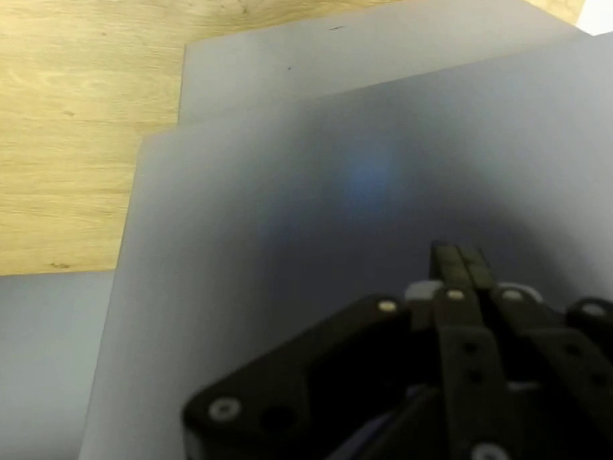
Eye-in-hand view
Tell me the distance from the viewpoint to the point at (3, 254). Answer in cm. Approximately 78.4cm.
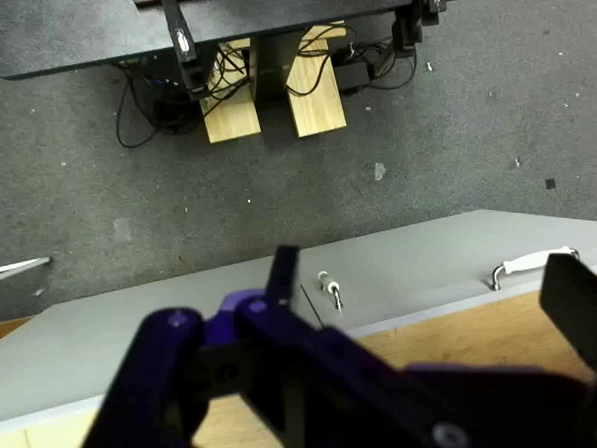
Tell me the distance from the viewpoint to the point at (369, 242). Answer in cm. Approximately 114.3cm.
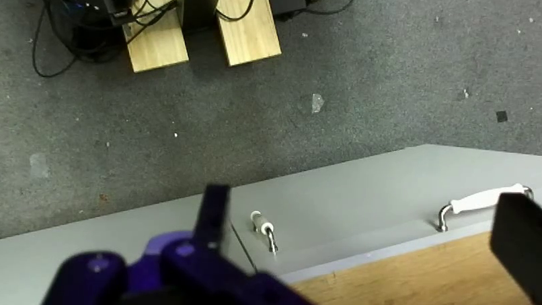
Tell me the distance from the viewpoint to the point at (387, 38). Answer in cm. Approximately 140.1cm.
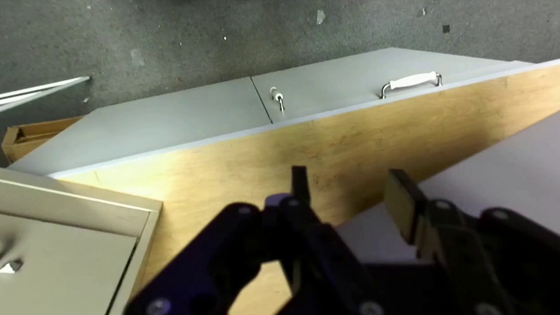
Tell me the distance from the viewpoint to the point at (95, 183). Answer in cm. Approximately 54.0cm.
